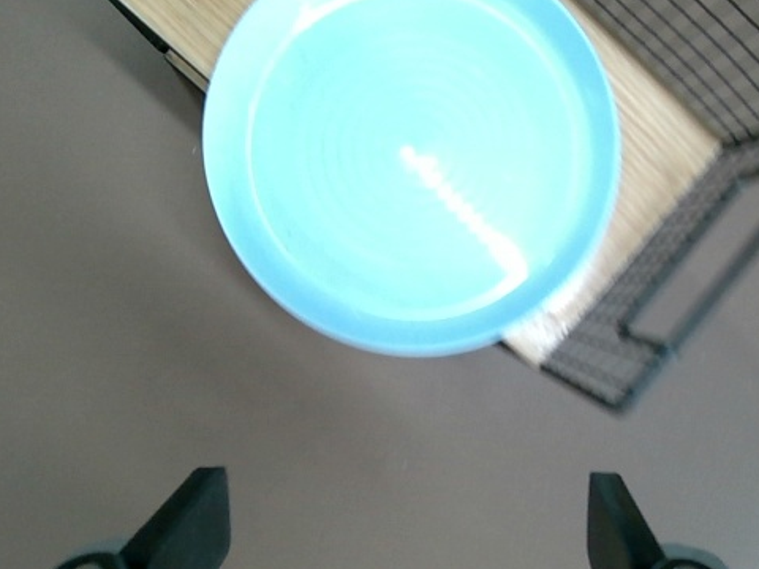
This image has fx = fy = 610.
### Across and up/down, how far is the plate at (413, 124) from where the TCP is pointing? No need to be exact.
Jog 1 cm to the left and 11 cm up.

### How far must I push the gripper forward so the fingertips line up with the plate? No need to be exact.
About 14 cm along the axis.

